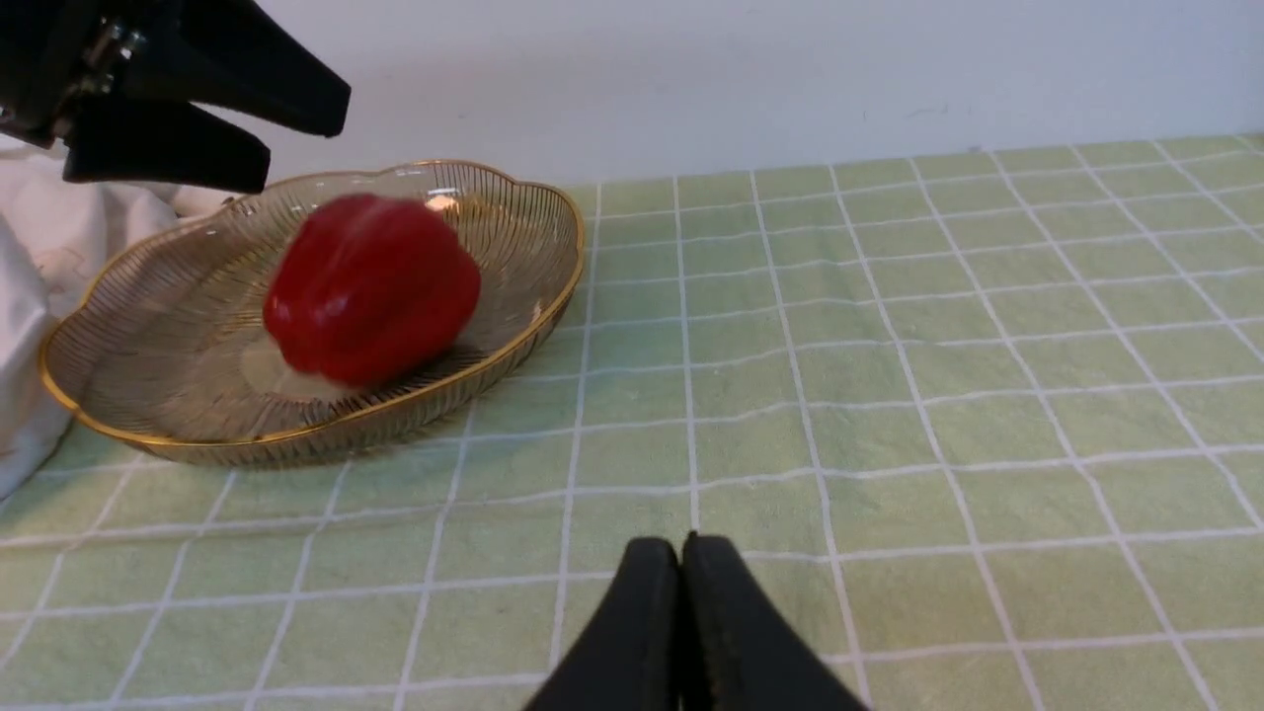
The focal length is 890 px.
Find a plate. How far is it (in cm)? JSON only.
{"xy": [532, 248], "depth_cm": 46.5}
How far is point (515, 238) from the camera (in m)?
0.474
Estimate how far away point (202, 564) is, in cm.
33.3
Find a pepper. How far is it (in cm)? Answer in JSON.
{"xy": [369, 287], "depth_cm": 36.4}
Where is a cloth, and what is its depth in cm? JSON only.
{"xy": [889, 346], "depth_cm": 40.9}
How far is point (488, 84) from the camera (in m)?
0.541
